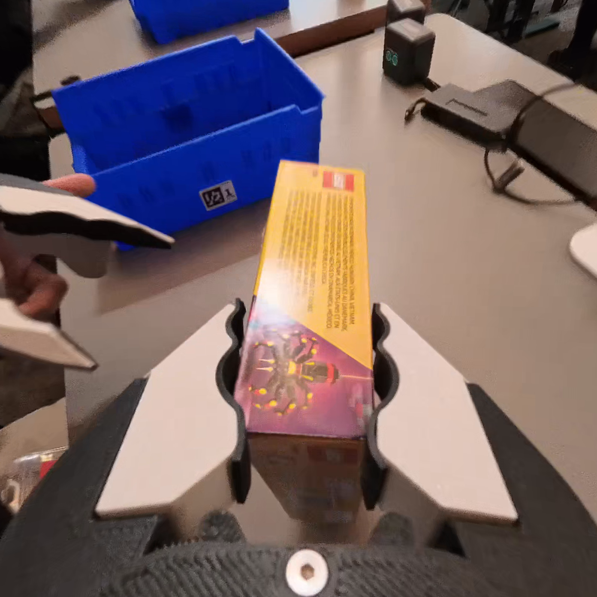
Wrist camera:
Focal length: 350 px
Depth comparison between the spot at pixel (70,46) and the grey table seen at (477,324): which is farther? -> The spot at pixel (70,46)
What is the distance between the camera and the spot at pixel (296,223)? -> Approx. 14.6 centimeters
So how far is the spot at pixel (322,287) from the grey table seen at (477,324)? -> Approx. 25.1 centimeters
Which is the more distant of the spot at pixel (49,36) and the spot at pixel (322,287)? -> The spot at pixel (49,36)
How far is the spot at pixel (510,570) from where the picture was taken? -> Approx. 4.8 centimeters
